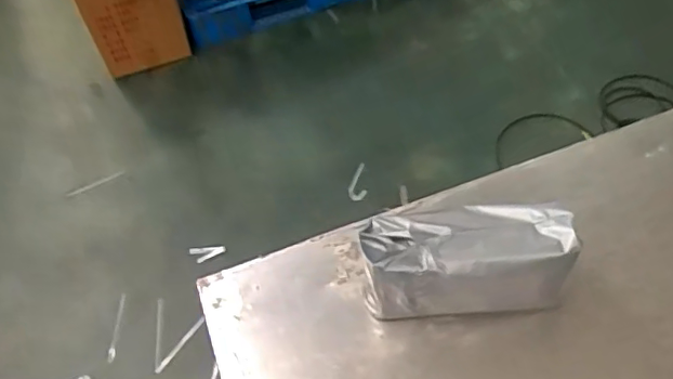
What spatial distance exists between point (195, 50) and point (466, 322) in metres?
1.914

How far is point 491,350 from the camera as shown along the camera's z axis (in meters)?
0.836

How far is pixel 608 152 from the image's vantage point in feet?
3.288

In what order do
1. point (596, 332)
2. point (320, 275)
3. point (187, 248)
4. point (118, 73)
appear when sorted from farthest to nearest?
point (118, 73), point (187, 248), point (320, 275), point (596, 332)

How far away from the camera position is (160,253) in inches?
79.46

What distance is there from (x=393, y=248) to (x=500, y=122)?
136.1 cm

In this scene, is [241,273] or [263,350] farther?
[241,273]

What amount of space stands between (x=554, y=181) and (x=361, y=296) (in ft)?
1.198

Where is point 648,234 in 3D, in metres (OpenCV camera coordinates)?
(0.448, 0.064, 0.880)

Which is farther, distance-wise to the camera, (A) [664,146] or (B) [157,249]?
(B) [157,249]

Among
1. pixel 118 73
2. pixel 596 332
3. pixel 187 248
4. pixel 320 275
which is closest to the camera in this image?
pixel 596 332

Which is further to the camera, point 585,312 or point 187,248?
point 187,248

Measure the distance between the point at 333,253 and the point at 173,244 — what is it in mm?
1191

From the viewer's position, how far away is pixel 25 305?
180.8 centimetres

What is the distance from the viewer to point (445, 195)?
39.45 inches

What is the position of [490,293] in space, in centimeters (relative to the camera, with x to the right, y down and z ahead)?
(20.5, 13.9, 81.7)

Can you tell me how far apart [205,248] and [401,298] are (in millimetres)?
1250

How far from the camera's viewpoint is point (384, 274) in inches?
30.35

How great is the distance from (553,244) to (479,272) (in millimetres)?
97

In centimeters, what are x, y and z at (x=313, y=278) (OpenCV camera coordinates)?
(-3.5, 13.4, 91.9)

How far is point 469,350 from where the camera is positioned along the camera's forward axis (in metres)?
0.848

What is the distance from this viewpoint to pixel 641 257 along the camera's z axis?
86.2 cm

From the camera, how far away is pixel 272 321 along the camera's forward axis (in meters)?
0.875
